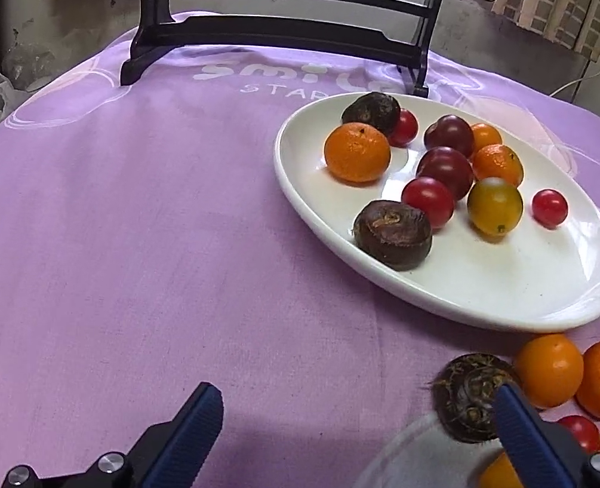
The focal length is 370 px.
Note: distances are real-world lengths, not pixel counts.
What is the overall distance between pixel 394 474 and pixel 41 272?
21.7cm

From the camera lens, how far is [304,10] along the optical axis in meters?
0.906

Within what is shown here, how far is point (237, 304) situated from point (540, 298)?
0.177 m

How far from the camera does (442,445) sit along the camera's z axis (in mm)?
135

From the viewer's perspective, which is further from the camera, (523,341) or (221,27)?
(221,27)

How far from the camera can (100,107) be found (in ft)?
1.029

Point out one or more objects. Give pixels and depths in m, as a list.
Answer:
- white plate (481,314): 0.140 m
- brown chestnut (473,398): 0.131 m

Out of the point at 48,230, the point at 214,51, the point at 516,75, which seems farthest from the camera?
the point at 516,75

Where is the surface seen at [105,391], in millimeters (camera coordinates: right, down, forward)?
(-91, 62, 141)

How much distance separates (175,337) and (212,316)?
21 millimetres

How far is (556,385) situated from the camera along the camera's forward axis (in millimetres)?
129

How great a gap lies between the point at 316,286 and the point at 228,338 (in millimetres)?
54

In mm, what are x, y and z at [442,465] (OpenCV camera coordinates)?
(59, 95, 128)

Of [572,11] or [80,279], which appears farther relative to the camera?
[572,11]

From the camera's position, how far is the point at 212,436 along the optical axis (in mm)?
103

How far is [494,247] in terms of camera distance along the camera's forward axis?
0.218m

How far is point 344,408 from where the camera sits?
0.481 feet

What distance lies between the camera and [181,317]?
17.2cm
